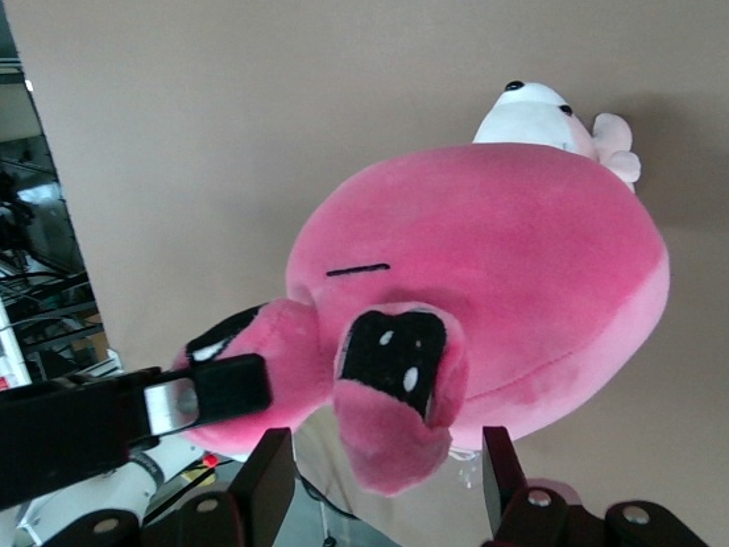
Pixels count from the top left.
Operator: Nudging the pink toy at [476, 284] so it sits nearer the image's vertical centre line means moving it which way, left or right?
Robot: Left.
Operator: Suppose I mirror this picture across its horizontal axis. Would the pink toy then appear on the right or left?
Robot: Right.
